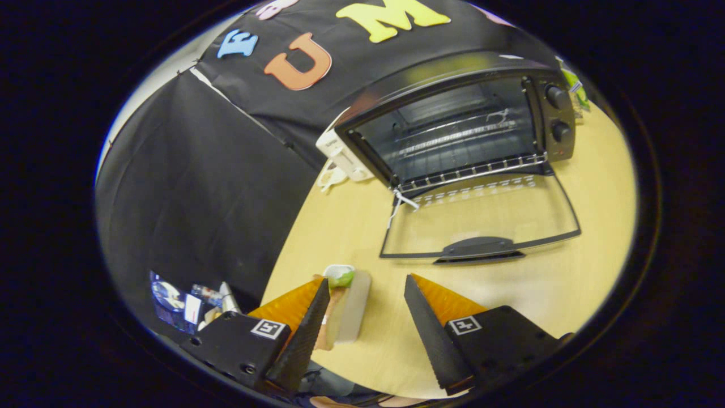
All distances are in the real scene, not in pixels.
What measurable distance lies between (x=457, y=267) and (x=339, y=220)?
317 millimetres

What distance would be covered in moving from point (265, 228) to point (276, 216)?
0.09 meters

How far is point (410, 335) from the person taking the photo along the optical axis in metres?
0.19

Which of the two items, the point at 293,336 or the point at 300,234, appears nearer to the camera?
the point at 293,336

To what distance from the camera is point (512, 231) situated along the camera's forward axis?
205 mm

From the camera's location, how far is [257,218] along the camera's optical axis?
79.0 cm

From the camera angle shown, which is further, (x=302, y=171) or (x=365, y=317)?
(x=302, y=171)

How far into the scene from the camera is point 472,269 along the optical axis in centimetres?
21.5

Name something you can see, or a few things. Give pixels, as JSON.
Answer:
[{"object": "sandwich", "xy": [346, 306]}, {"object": "toaster oven", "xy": [461, 133]}]

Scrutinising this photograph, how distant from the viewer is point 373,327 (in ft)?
0.76

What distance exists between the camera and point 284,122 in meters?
0.75

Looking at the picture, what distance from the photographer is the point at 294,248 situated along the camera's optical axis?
20.91 inches

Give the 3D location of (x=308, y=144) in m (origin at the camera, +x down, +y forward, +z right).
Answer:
(-0.393, 0.851, -0.296)

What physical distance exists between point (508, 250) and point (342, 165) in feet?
1.29

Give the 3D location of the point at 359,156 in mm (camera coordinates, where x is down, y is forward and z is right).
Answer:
(-101, 280, -12)

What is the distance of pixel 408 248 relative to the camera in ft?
1.00

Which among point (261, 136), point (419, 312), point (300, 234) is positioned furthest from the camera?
point (261, 136)

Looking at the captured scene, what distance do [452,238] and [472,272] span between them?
2.92 inches
